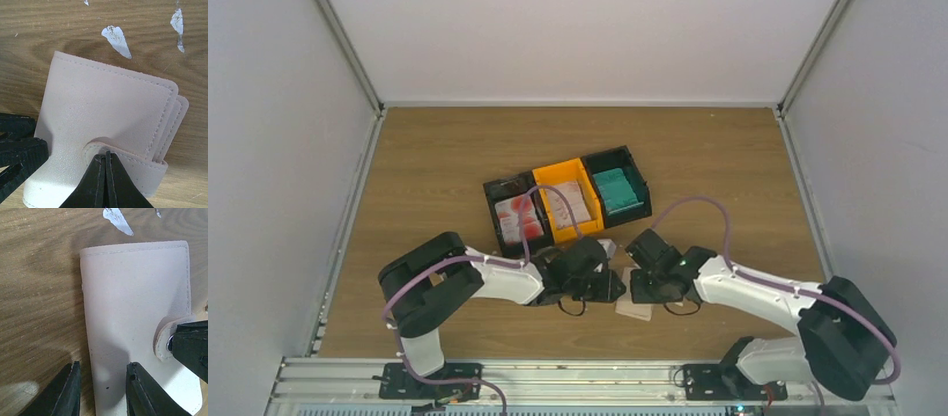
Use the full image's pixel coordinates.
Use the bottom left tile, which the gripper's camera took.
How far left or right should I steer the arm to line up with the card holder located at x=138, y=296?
1.6 centimeters to the right
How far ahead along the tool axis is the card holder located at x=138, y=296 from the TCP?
2.0 centimeters
